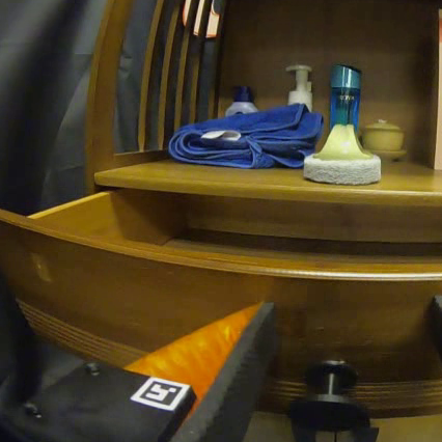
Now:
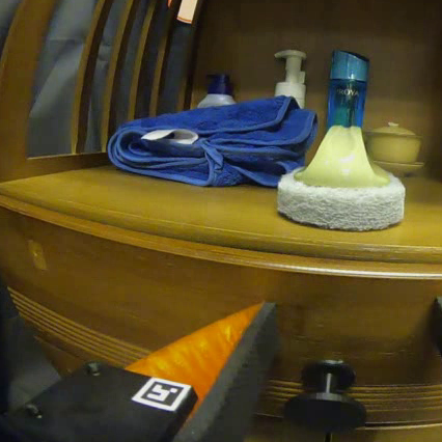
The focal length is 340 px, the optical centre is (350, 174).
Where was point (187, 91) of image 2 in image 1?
[215, 100]
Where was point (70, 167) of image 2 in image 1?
[141, 161]
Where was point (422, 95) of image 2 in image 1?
[404, 96]
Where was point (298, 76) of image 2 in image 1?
[306, 85]
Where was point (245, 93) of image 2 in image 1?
[263, 100]
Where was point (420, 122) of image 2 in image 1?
[403, 118]
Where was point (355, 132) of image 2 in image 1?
[350, 128]
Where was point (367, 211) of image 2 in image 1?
[357, 173]
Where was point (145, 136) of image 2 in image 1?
[204, 136]
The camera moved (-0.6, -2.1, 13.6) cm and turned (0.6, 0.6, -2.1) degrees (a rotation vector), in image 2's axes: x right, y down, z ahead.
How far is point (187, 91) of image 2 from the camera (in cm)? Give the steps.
Match in image 1: (215, 100)
Lens distortion: too large to triangulate
Estimated depth ≈ 50.2 cm
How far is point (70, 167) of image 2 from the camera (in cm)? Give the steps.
Match in image 1: (141, 161)
Lens distortion: too large to triangulate
Estimated depth ≈ 25.3 cm
